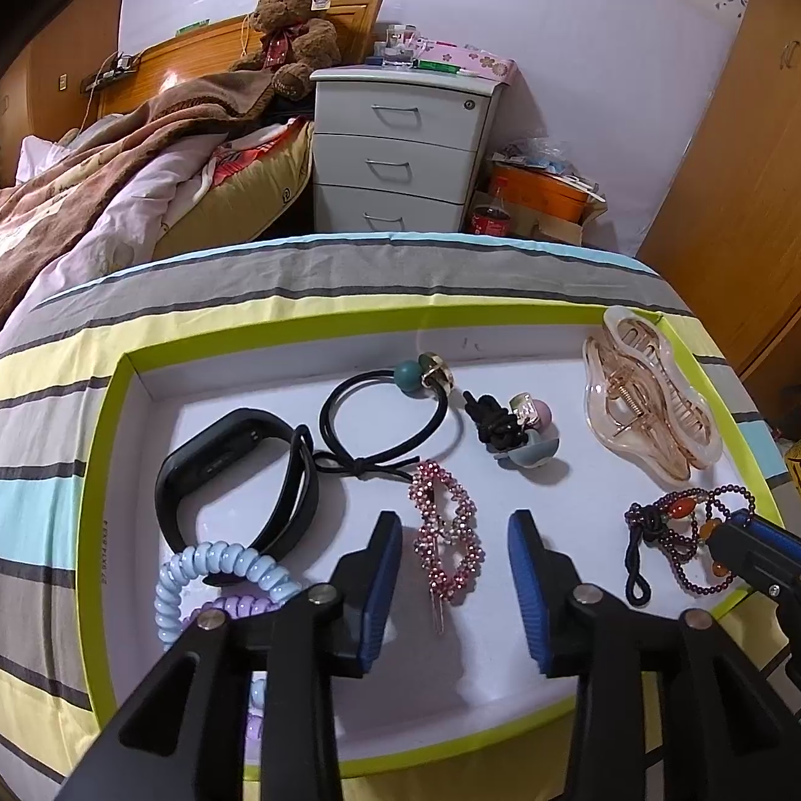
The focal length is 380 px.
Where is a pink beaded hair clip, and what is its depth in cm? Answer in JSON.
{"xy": [435, 529], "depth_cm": 13.0}
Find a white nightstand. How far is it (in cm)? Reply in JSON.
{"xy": [398, 145], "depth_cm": 66.8}
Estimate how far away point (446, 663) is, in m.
0.108
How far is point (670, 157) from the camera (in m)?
0.863
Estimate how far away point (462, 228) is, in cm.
88.7
